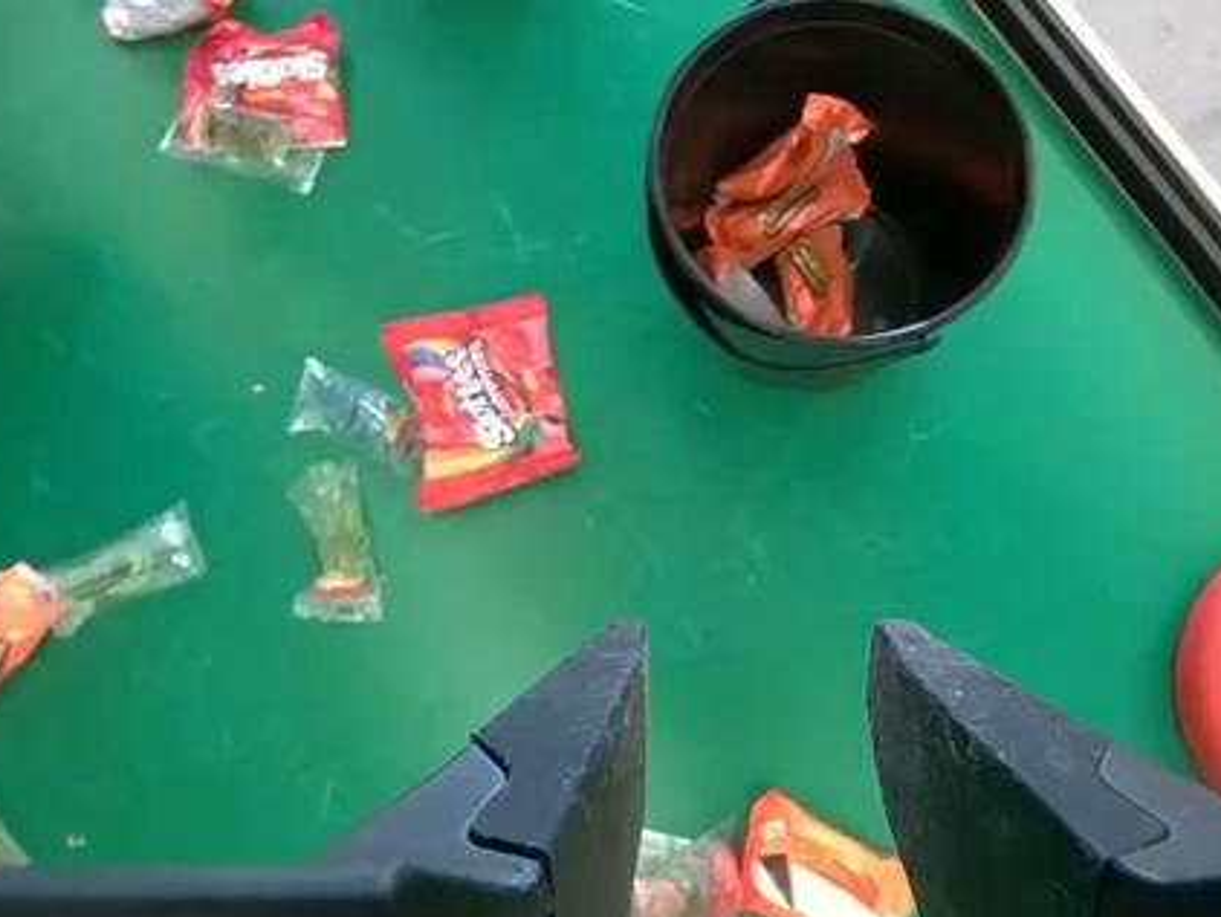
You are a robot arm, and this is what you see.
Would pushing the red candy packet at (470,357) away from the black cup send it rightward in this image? No
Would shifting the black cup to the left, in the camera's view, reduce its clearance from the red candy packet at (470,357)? Yes
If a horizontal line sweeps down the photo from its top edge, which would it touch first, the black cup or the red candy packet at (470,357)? The black cup
